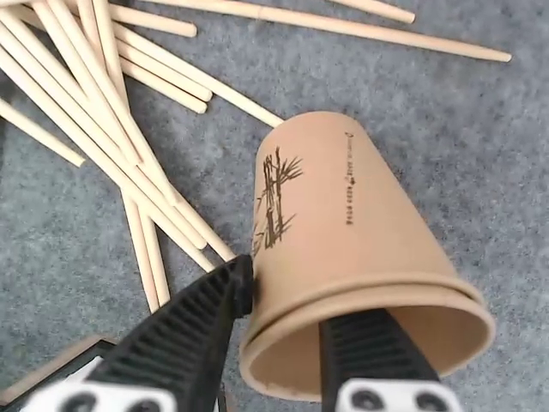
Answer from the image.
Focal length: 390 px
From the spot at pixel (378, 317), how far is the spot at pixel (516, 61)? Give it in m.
0.176

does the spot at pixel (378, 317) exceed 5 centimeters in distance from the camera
Yes

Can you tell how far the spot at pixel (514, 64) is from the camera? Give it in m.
0.201

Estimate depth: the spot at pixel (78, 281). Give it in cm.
18.7

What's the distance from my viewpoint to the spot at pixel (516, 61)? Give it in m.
0.201

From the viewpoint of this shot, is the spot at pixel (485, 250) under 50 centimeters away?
Yes

